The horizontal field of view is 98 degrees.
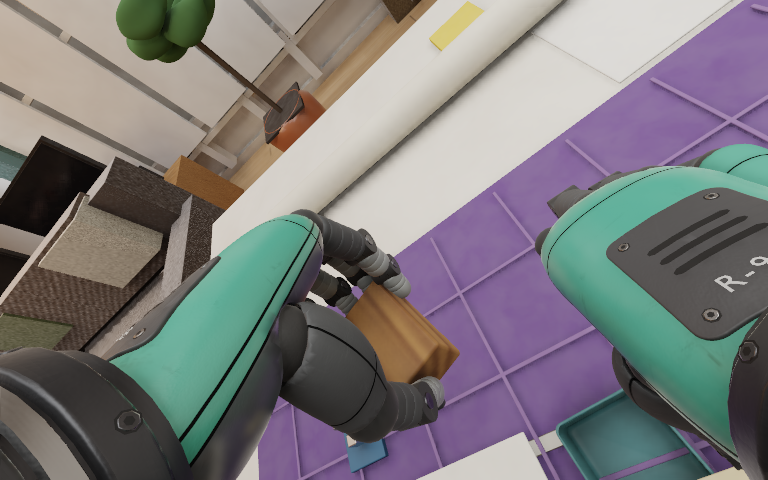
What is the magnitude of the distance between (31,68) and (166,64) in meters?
0.83

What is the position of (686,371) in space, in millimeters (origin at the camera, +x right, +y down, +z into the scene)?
(66, 29, 73)

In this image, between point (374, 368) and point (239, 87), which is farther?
point (239, 87)

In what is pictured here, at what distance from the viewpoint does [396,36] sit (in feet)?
8.45

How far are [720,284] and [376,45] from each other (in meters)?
3.08

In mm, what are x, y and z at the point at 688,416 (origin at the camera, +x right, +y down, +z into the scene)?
(69, 40, 76)

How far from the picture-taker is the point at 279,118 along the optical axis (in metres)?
2.32

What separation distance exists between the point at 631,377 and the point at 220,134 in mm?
3638

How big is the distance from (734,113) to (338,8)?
117.23 inches

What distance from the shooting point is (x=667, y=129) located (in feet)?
1.55

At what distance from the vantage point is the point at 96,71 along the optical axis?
239.5 cm

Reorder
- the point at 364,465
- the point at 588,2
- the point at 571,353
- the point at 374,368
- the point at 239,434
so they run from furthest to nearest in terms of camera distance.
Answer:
the point at 588,2
the point at 364,465
the point at 571,353
the point at 374,368
the point at 239,434

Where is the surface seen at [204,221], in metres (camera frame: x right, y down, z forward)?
(-0.931, -0.096, 1.734)

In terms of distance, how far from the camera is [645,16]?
0.57 m

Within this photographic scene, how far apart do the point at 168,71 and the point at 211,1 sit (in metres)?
1.01

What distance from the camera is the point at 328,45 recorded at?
2.89 metres

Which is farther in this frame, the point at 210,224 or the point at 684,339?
the point at 210,224

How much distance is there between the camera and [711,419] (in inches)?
2.72

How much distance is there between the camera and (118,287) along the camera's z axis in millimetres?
1875

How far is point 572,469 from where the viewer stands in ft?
1.27

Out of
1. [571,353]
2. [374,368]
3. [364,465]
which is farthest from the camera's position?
[364,465]

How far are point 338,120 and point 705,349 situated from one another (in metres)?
1.10

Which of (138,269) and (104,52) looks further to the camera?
(104,52)
